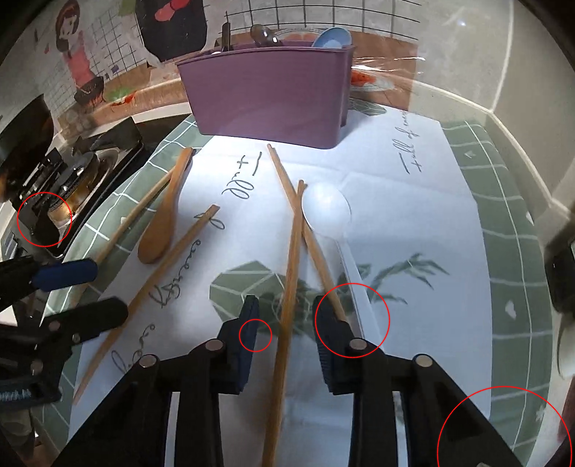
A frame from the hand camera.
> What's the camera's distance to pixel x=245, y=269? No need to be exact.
About 15 centimetres
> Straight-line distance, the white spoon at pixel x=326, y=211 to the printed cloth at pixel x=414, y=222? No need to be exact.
About 7 centimetres
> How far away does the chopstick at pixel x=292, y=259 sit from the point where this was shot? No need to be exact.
About 15 centimetres
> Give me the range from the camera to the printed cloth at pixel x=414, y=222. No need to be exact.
About 16 centimetres
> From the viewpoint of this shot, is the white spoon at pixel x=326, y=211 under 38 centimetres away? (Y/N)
Y
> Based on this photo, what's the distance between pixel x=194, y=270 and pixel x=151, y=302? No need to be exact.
About 4 centimetres
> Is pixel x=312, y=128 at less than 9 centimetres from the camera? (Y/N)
N
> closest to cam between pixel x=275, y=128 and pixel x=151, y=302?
Pixel x=151, y=302
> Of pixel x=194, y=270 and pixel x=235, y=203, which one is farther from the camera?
Pixel x=235, y=203
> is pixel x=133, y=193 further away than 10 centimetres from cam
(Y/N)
Y
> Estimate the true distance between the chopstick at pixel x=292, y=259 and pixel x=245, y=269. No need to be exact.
About 3 centimetres
